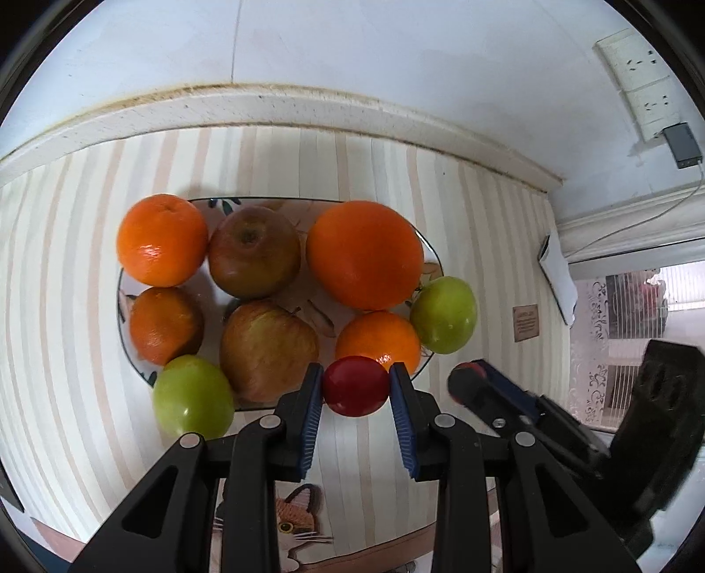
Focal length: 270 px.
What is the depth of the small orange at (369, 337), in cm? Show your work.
True size ≈ 5.9 cm
Edges: (341, 331), (421, 348)
Apparent size = √((421 - 341)² + (348 - 331)²) = 82 px
Depth = focal length × true size / apparent size = 270 × 5.9 / 82 = 19.4 cm
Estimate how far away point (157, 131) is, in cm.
17.8
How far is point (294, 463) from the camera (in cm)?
6.7
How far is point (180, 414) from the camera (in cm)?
11.3
